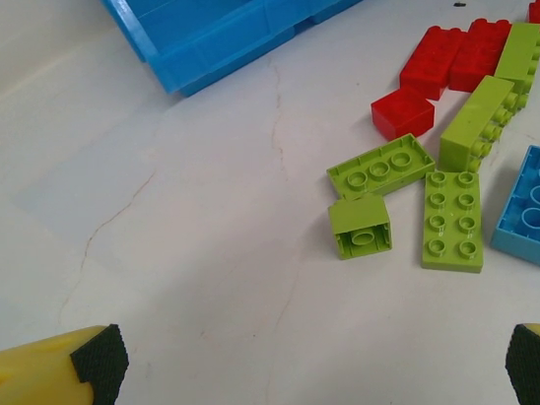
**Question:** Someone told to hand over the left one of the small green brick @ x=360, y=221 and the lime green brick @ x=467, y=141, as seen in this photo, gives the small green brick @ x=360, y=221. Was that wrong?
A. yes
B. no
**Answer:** B. no

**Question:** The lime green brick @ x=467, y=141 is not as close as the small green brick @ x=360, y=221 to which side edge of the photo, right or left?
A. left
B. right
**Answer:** A. left

